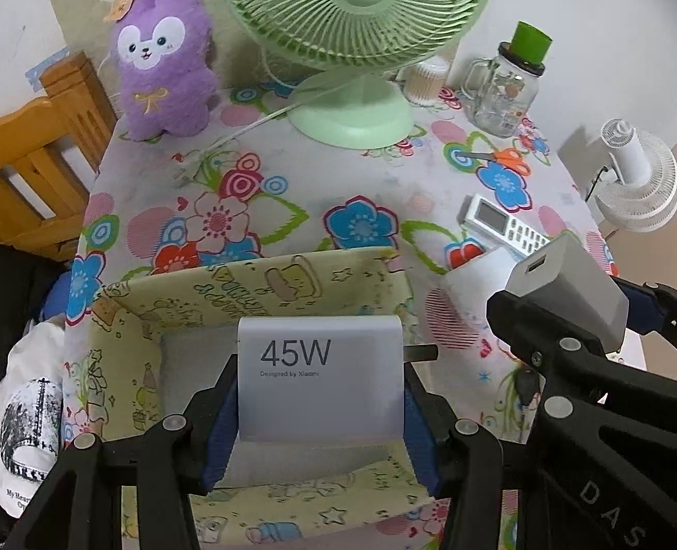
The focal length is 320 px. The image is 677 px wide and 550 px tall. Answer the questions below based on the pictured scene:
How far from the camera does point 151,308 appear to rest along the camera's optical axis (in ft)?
0.62

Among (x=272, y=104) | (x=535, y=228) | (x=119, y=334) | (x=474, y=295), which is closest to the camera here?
(x=119, y=334)

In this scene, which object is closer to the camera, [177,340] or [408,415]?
[408,415]

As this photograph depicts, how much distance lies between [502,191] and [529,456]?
0.37 meters

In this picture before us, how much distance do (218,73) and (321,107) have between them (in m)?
0.18

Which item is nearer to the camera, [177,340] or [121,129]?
[177,340]

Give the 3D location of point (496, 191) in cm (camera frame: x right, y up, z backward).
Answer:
(20.1, 10.5, -35.9)

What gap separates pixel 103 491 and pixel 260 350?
0.216 feet

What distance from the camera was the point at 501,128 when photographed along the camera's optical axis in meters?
0.39

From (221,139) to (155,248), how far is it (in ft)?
0.54

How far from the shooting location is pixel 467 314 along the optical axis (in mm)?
253

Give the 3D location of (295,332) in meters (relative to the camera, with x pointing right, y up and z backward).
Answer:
(-0.014, -0.019, -0.101)

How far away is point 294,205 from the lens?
1.034 ft

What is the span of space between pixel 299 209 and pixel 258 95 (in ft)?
0.74

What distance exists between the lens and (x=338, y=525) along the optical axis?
0.397 ft

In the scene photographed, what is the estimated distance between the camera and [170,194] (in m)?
0.31

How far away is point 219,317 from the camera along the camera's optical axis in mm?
216

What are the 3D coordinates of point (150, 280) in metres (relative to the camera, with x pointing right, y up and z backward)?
(-0.112, -0.003, -0.166)

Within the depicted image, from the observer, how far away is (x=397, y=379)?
0.10 m

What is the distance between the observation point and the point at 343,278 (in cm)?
20.2

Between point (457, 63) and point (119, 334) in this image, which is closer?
point (119, 334)

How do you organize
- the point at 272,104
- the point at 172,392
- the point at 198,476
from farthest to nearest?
1. the point at 272,104
2. the point at 172,392
3. the point at 198,476

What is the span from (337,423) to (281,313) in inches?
5.68
